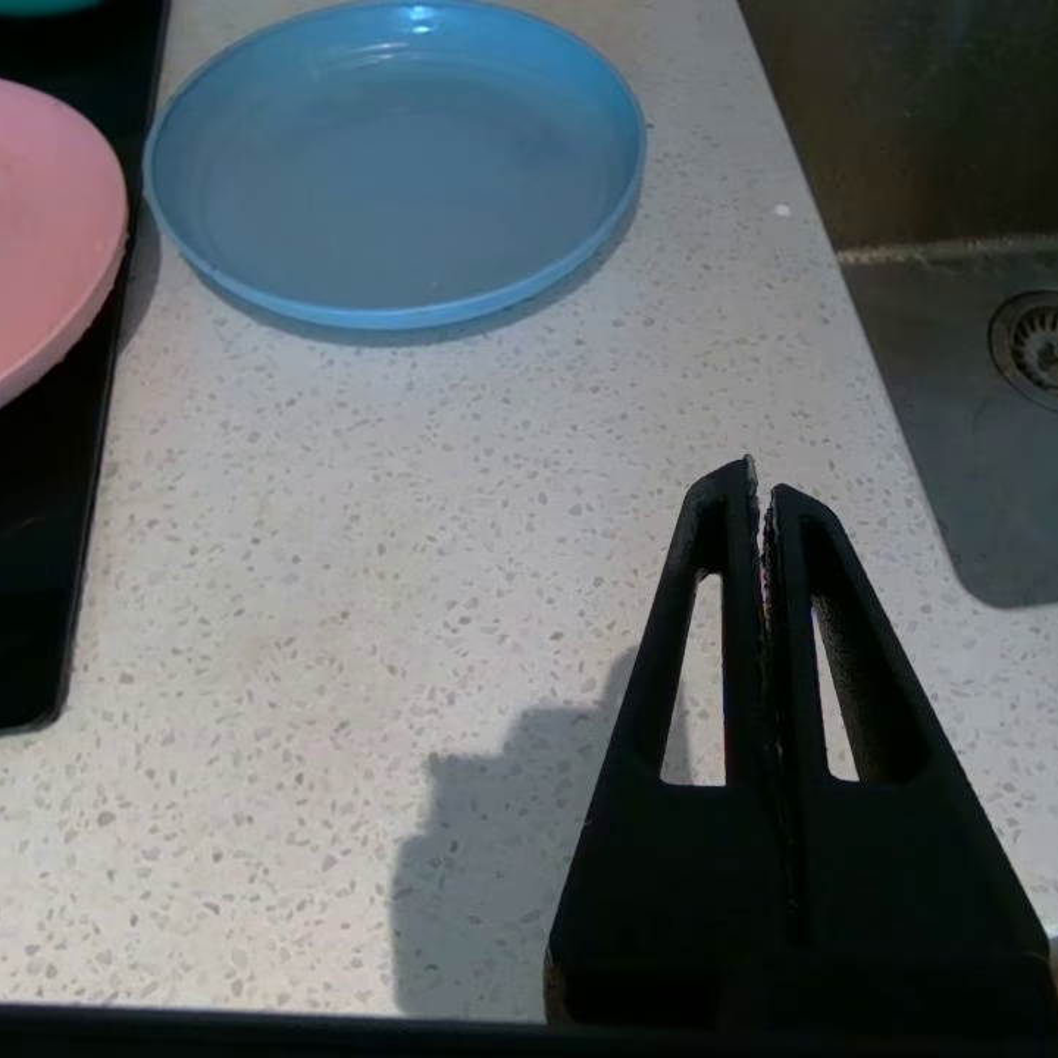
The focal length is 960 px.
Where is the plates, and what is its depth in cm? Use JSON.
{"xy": [394, 162], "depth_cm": 40.4}
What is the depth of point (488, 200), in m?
0.394
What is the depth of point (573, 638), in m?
0.294
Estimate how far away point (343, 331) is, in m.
0.351
